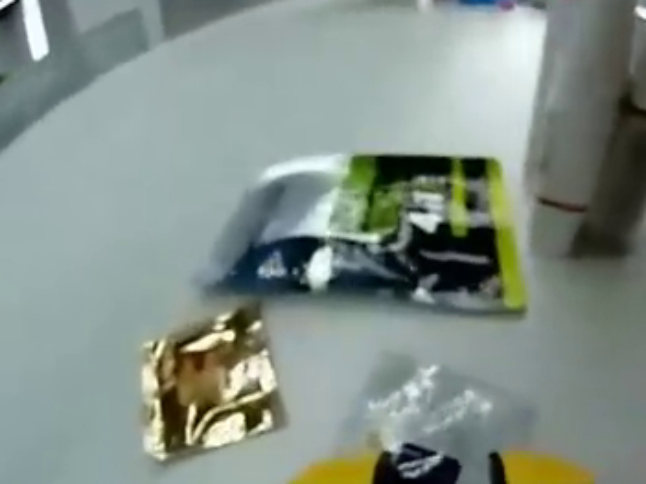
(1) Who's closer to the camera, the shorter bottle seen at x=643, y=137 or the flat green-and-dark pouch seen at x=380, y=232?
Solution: The shorter bottle.
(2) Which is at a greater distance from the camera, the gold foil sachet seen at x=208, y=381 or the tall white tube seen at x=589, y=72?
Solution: The gold foil sachet.
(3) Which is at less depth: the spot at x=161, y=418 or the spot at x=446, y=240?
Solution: The spot at x=161, y=418.
